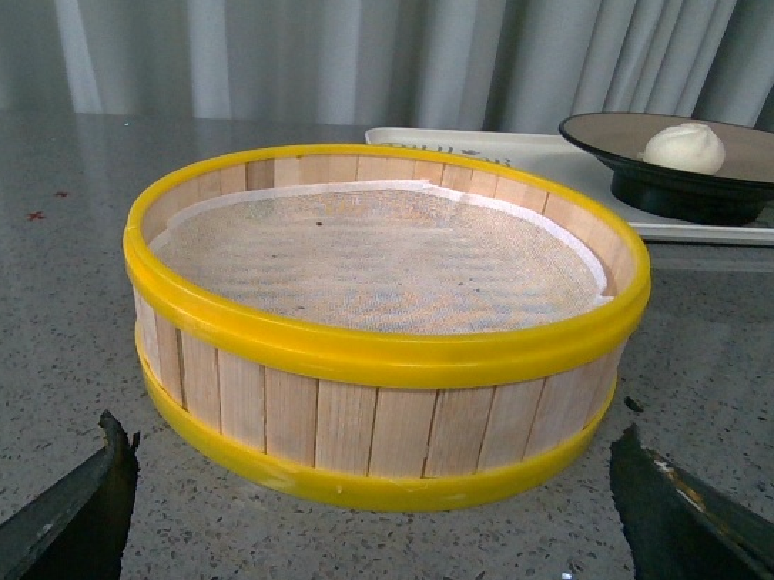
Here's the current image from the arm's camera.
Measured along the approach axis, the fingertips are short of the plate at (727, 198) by 13.2 in.
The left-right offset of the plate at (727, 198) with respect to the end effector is 11.6 in to the right.
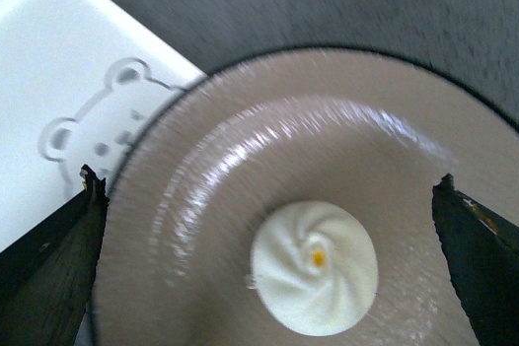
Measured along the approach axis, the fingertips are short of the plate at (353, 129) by 3.7 in.
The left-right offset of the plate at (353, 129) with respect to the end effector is 2.2 in to the right.
